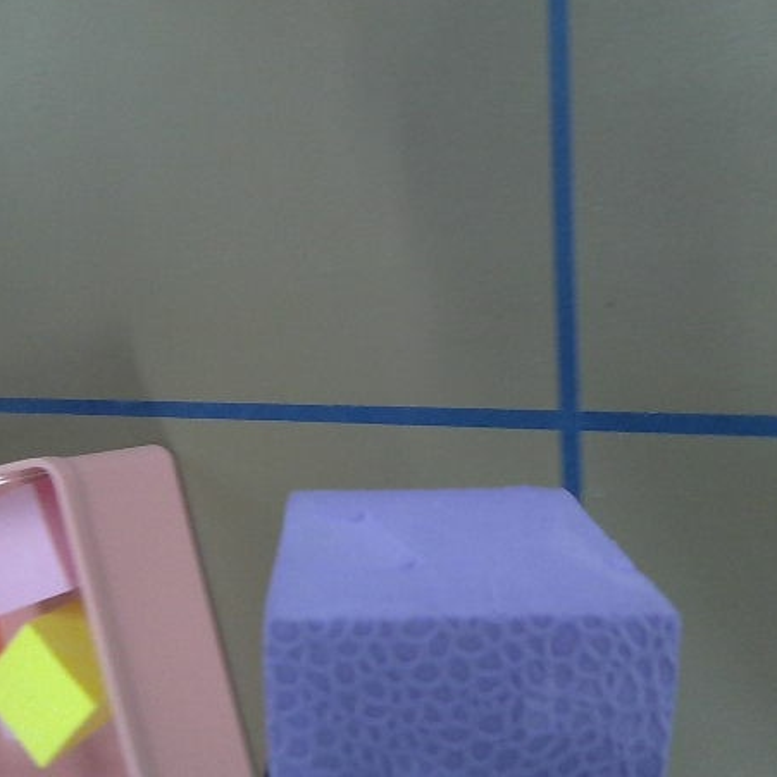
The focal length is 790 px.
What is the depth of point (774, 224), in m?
0.353
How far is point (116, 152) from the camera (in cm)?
47.5
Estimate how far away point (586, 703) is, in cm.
9.7
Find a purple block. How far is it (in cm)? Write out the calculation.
Pixel: (457, 631)
Edges: (266, 632), (679, 632)
Size in the image = 679 - 266 = 413 px
True size ~ 5.0 cm
Depth = focal length * true size / size in the image = 790 * 5.0 / 413 = 9.6 cm
